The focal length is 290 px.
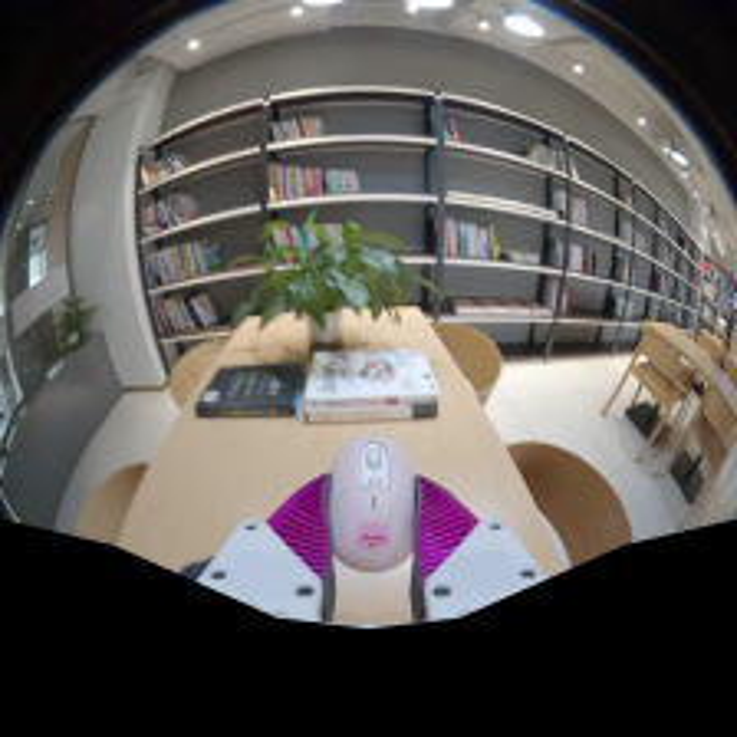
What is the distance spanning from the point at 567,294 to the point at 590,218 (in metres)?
0.867

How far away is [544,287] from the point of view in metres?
2.191

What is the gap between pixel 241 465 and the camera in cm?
46.1

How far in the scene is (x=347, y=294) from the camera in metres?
0.574

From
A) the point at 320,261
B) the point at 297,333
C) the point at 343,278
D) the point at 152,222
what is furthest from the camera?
the point at 152,222

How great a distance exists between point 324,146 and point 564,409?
2541 mm

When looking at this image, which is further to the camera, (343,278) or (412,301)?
(412,301)

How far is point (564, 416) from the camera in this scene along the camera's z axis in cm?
167.5

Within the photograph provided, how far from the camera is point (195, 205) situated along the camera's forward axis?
65.05 inches

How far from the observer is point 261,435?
0.531 meters

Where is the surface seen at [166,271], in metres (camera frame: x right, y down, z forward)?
(-1.588, -0.752, 1.737)

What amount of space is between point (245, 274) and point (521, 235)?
218.1 centimetres

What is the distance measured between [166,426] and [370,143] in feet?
7.968

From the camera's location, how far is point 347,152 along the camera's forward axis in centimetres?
162.9

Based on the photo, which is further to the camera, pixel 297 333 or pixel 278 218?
pixel 278 218

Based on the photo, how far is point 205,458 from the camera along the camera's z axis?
0.466m

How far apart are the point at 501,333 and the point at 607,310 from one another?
1465mm

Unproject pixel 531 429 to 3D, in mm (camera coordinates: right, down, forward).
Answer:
(1038, 395, 1605)

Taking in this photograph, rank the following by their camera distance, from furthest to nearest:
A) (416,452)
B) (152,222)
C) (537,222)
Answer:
(537,222) > (152,222) > (416,452)

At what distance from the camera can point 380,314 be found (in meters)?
0.702

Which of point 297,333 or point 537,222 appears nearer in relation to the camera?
point 297,333

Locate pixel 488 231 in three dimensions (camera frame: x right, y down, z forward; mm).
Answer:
(890, -1011, 1845)

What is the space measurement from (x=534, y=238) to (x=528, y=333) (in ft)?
3.092
